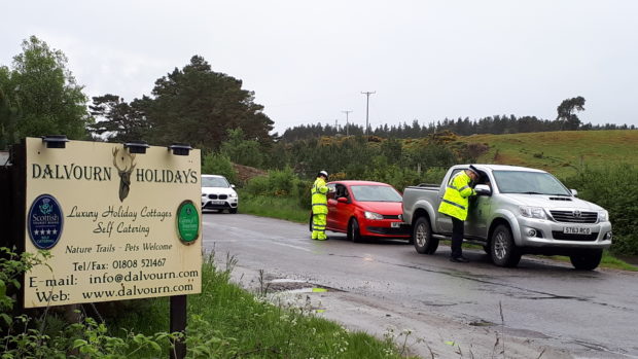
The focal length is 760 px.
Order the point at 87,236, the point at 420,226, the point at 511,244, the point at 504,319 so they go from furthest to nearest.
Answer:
the point at 420,226, the point at 511,244, the point at 504,319, the point at 87,236

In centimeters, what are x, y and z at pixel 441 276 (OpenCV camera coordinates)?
(195, 153, 1201)

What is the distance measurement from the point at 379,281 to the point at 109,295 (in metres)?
7.34

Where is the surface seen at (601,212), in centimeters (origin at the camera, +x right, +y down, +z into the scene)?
(499, 58, 1337)

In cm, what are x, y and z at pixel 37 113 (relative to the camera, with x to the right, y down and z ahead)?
(-2739, -641, 7369)

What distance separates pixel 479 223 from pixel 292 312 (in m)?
8.59

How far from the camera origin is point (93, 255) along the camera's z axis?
4.24 meters

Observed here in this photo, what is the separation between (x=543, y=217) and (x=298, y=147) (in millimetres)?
62846

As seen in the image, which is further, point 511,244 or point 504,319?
point 511,244

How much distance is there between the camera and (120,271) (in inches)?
171

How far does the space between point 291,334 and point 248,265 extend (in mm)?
6960

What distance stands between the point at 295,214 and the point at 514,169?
14.5m

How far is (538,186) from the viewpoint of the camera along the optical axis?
47.7ft

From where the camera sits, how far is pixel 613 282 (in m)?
12.0

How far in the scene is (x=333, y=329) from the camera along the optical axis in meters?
6.64

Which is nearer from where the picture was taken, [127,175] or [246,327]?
[127,175]

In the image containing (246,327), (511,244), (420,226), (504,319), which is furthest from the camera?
(420,226)

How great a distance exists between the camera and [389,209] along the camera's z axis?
1873 centimetres

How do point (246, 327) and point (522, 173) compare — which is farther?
point (522, 173)

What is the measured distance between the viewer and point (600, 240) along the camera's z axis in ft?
43.0

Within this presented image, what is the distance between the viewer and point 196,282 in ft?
15.5

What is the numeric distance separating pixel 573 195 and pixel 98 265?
12.0 metres

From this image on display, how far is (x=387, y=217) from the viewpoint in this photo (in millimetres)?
18469
